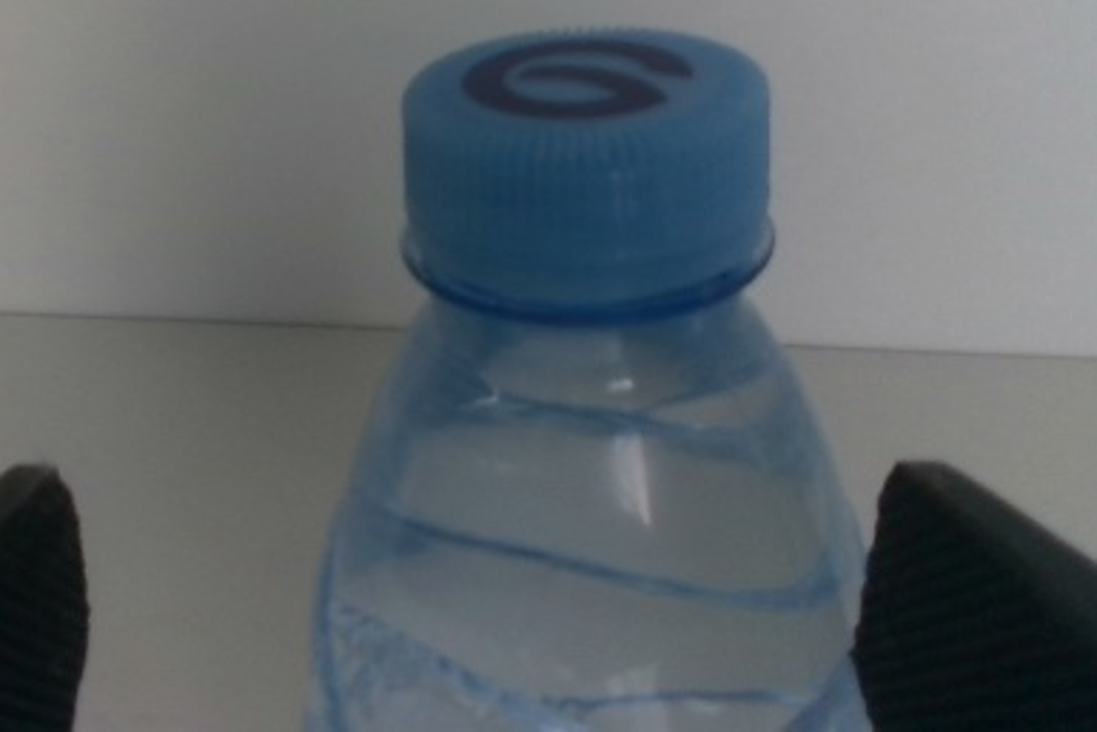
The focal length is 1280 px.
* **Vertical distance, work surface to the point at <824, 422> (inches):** 0
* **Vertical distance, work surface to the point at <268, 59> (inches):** 3
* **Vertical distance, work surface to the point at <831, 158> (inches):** 2
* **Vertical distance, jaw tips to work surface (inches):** 5
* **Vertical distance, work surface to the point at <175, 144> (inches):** 2
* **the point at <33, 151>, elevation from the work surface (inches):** 2
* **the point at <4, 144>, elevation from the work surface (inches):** 2
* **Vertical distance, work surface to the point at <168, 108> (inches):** 3
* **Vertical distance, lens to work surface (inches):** 8
